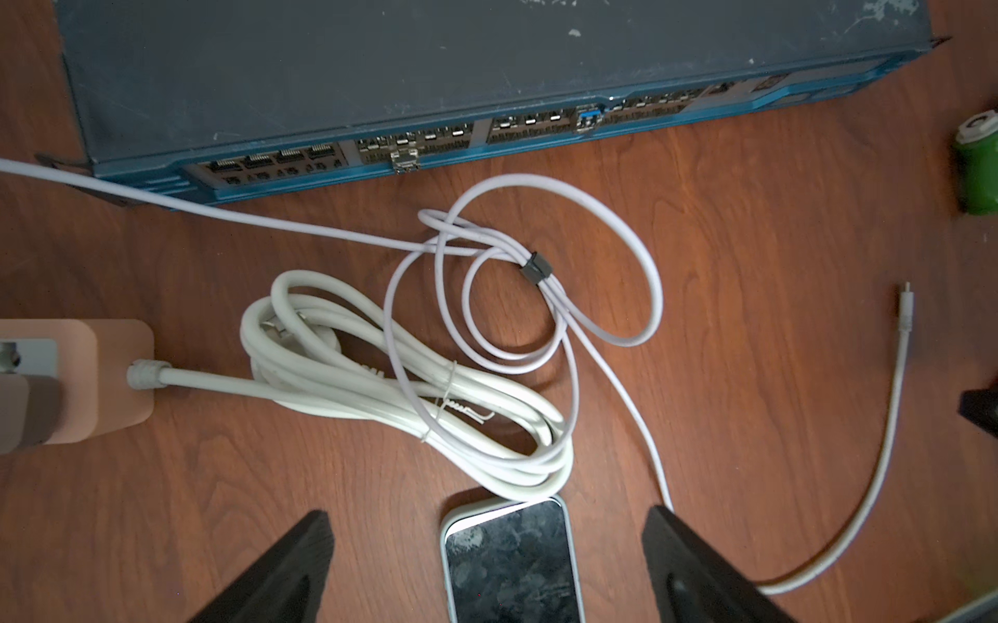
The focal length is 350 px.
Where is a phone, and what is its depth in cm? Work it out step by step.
Pixel: (511, 574)
Endpoints: (444, 573), (574, 556)
Apparent size = √((574 - 444)² + (573 - 556)²) = 131 px
True size ≈ 7.6 cm
Depth = focal length × true size / apparent size = 350 × 7.6 / 131 = 20.3 cm
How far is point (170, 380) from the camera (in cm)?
16.7
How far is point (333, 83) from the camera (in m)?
0.15
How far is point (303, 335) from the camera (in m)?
0.16
